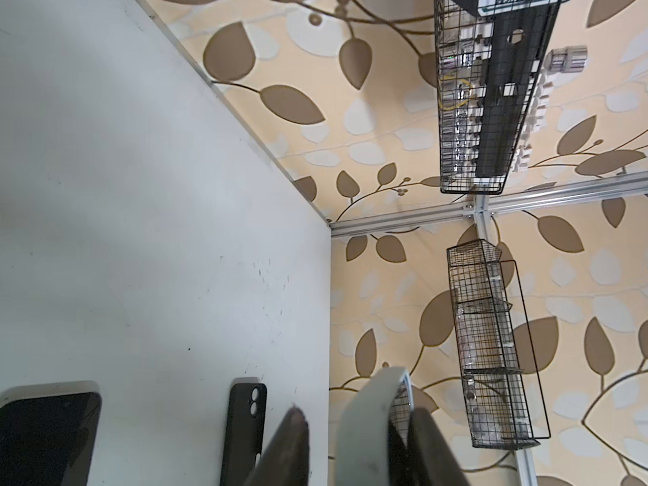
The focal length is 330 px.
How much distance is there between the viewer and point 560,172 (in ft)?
2.337

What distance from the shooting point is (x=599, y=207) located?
0.732 m

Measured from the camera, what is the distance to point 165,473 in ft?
1.185

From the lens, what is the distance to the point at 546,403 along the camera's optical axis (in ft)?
2.117

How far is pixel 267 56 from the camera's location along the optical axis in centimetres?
49.7

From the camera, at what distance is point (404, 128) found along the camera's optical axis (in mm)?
613

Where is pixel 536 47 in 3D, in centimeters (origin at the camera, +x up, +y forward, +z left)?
(16.7, 27.9, -19.5)

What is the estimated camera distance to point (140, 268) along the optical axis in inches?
14.35

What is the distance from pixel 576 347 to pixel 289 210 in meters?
0.677

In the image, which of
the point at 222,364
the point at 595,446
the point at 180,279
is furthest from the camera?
the point at 595,446

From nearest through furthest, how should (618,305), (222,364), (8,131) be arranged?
(8,131), (222,364), (618,305)

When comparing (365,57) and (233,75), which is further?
(233,75)

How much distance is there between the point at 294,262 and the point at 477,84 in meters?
0.466

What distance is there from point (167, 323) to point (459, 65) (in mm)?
397

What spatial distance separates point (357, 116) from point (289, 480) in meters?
0.587

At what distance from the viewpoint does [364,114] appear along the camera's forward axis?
0.589m

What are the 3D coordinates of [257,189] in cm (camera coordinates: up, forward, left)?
(8.8, 59.5, 11.3)

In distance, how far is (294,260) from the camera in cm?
69.5

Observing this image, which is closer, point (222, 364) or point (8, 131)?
point (8, 131)

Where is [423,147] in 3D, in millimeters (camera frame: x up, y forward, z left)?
(184, 658, -207)

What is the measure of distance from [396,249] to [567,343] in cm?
44.6

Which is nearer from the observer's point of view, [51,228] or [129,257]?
[51,228]

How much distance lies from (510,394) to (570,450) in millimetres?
172
